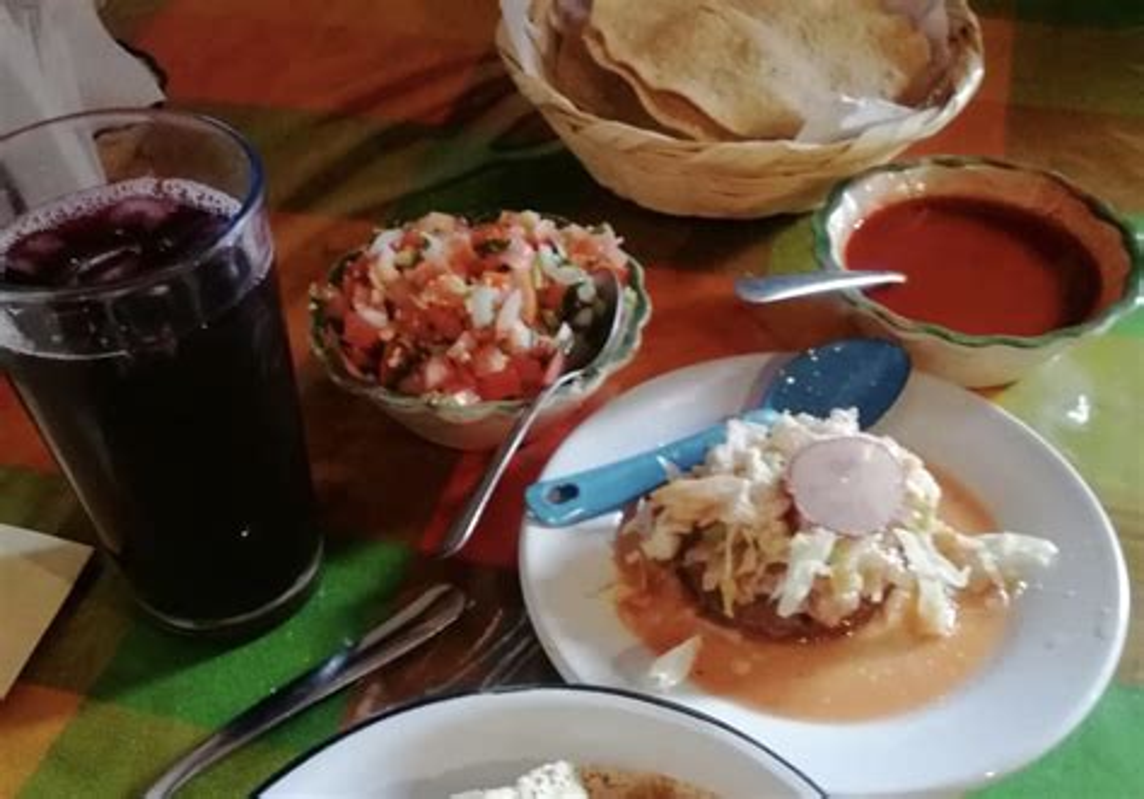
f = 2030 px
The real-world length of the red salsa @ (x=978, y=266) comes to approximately 9.4 centimeters.
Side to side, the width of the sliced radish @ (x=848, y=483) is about 3.7 centimeters.
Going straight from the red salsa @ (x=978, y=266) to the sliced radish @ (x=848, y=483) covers 15.3 centimeters.
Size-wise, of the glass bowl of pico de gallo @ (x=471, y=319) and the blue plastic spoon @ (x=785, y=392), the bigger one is the blue plastic spoon.
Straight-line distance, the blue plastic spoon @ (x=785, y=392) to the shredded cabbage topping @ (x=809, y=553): 9.7 centimeters.
